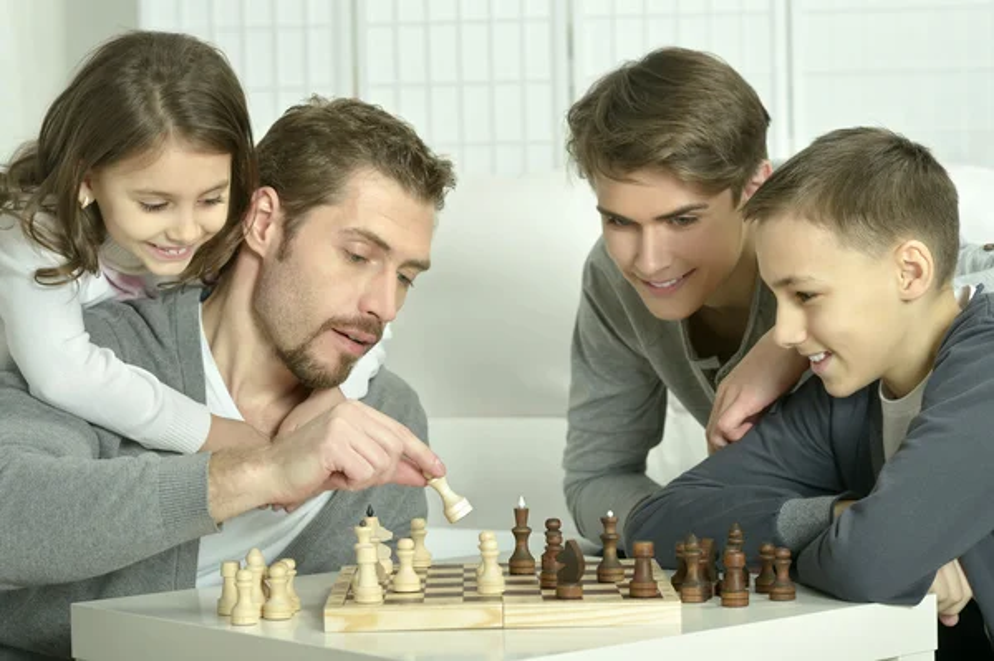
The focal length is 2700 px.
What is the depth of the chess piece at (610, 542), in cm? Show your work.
Endpoints: (610, 510), (610, 582)
Real size ≈ 7.5 cm
Size in the image = 582 − 510 = 72 px
Distance = focal length × real size / size in the image = 2700 × 7.5 / 72 = 281.2 cm
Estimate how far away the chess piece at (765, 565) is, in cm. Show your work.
Endpoints: (770, 544), (762, 594)
Real size ≈ 5.3 cm
Size in the image = √((770 − 762)² + (594 − 544)²) = 51 px
Distance = focal length × real size / size in the image = 2700 × 5.3 / 51 = 280.6 cm
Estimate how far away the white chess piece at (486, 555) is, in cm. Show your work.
Endpoints: (485, 530), (484, 573)
Real size ≈ 4.4 cm
Size in the image = √((485 − 484)² + (573 − 530)²) = 43 px
Distance = focal length × real size / size in the image = 2700 × 4.4 / 43 = 276.3 cm
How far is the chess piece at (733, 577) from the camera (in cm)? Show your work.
Endpoints: (734, 549), (734, 607)
Real size ≈ 6.0 cm
Size in the image = 607 − 549 = 58 px
Distance = focal length × real size / size in the image = 2700 × 6.0 / 58 = 279.3 cm
